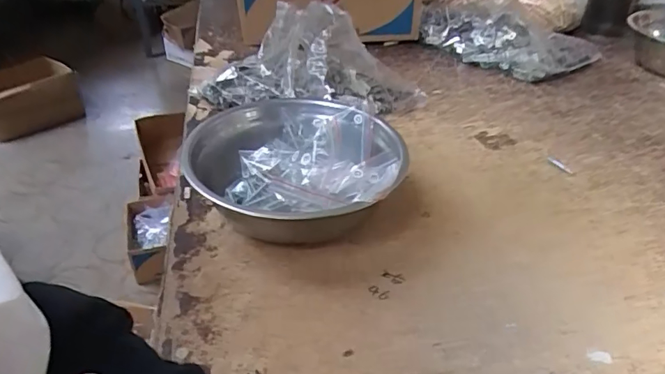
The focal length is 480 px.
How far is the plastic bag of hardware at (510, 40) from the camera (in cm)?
81.5
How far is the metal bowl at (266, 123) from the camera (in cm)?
47.0
